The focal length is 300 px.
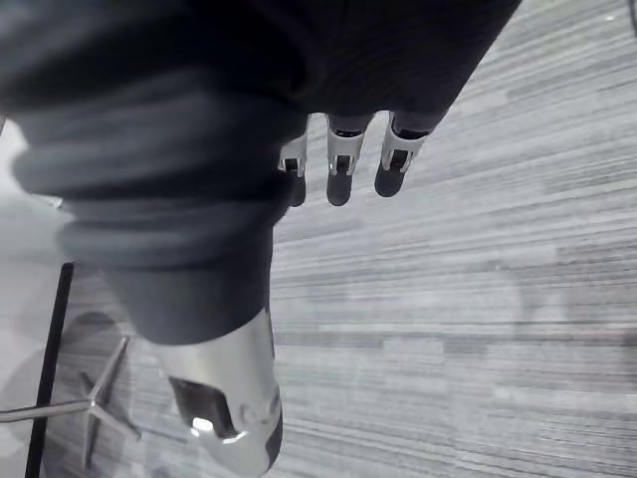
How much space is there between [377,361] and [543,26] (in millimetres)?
683

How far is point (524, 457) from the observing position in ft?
1.407

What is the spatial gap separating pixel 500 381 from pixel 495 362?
0.090 ft

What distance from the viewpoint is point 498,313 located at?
487mm

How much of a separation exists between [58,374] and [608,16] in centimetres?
185.8

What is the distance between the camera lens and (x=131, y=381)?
94.0cm

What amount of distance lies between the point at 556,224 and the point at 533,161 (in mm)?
114

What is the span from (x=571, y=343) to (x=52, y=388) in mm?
1623

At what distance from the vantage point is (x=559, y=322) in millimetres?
447

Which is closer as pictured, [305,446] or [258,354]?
[258,354]

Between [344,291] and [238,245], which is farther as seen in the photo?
[344,291]

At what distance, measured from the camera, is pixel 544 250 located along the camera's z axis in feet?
1.554

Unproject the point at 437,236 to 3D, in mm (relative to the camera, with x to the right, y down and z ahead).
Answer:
(236, -25, 559)

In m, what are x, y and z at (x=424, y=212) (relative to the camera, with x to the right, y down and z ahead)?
(0.220, -0.072, 0.580)

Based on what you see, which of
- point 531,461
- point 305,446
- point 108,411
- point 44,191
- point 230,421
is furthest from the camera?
point 108,411

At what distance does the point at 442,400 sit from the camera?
49.2cm

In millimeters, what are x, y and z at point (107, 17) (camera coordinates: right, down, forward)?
(-20, -23, 30)

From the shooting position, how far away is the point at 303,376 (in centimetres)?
63.1

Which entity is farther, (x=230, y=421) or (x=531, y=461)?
(x=531, y=461)

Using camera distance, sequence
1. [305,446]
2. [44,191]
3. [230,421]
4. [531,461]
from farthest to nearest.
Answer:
[305,446] → [531,461] → [230,421] → [44,191]

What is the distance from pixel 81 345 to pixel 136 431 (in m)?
0.471

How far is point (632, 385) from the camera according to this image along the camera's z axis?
39.0 centimetres

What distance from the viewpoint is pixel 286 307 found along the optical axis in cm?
69.7
